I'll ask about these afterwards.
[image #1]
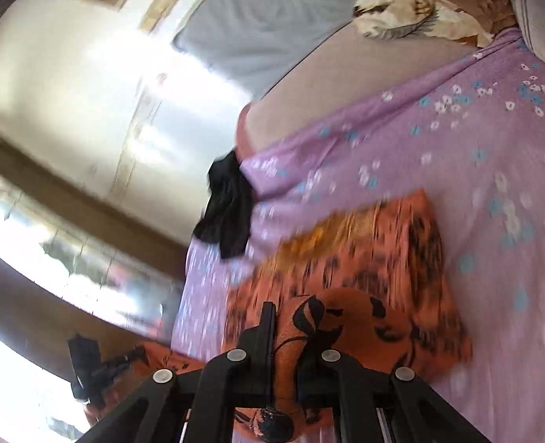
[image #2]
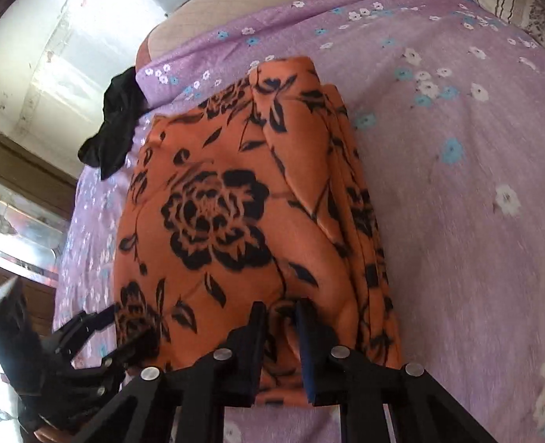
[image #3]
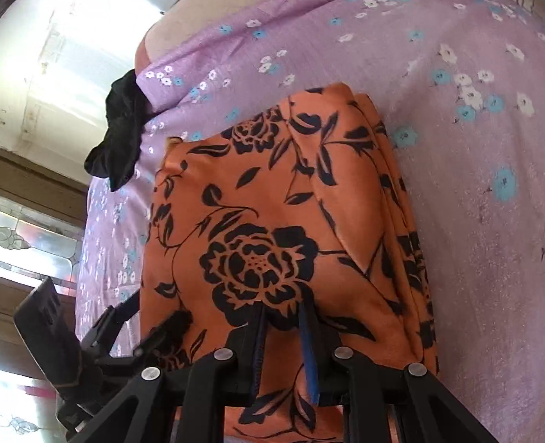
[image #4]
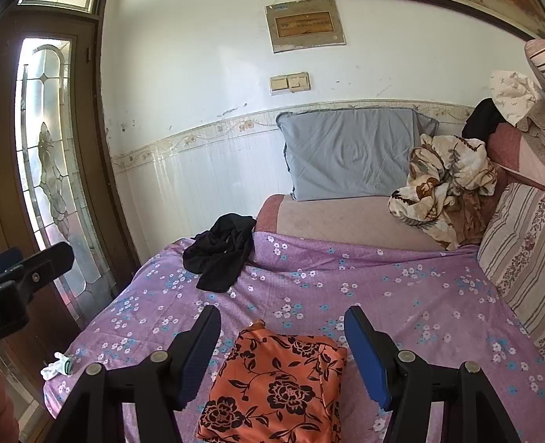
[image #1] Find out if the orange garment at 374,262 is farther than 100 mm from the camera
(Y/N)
Y

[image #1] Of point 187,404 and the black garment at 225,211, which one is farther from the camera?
the black garment at 225,211

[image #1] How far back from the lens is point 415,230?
253 mm

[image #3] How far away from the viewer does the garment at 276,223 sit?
146 mm

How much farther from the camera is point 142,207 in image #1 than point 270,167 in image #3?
1057 mm

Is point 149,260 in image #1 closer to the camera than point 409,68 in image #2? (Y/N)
N

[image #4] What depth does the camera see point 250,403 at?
304 mm

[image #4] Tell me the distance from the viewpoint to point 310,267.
785 mm

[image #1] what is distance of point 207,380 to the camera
62 mm

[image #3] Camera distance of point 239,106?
295 mm

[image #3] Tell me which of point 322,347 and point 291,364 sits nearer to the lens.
point 322,347

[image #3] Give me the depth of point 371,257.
109 mm

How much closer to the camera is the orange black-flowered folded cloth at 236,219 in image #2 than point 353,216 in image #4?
661 mm

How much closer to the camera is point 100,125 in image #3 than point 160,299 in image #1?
253 mm

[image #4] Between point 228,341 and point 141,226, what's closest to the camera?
point 228,341

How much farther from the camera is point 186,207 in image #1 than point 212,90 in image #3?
963 mm

